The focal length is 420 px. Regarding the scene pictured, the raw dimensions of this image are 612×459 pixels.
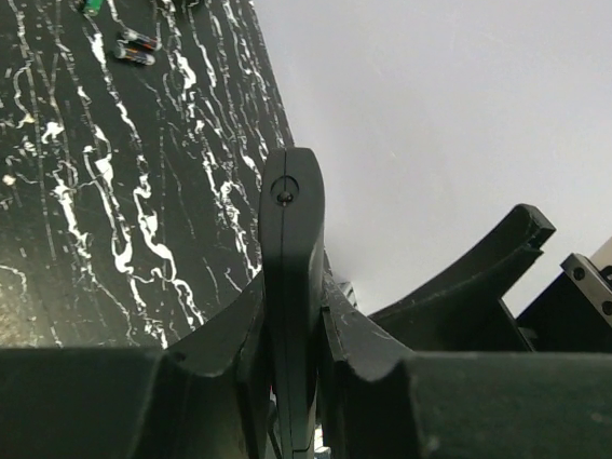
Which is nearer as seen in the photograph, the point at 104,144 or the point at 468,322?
the point at 468,322

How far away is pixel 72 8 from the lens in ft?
1.11

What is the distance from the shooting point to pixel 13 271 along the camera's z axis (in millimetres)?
256

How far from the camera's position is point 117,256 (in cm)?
33.1

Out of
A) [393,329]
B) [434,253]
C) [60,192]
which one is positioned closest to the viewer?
[393,329]

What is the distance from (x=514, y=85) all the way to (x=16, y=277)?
0.70 meters

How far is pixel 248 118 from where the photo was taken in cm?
58.9

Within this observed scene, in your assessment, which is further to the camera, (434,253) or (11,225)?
(434,253)

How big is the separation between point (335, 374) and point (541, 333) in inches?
7.10

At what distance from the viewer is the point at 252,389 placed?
0.08 meters

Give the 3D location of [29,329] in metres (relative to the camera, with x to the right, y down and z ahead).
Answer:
(-0.172, 0.063, 0.258)

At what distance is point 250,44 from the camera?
648mm

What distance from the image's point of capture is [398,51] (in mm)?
700

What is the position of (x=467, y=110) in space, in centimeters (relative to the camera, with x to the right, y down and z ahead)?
(26.5, -19.5, 68.9)

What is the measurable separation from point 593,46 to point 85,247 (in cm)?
71.7

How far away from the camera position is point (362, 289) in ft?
2.73

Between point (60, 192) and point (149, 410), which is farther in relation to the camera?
point (60, 192)

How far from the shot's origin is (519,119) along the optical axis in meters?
0.67

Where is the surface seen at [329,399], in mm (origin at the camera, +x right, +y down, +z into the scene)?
(5, 35, 87)

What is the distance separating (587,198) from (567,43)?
0.24m

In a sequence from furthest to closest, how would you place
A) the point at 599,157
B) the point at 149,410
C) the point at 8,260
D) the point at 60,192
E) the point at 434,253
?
the point at 434,253
the point at 599,157
the point at 60,192
the point at 8,260
the point at 149,410

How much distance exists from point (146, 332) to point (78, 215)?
0.11 m

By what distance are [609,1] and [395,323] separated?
65.6 cm
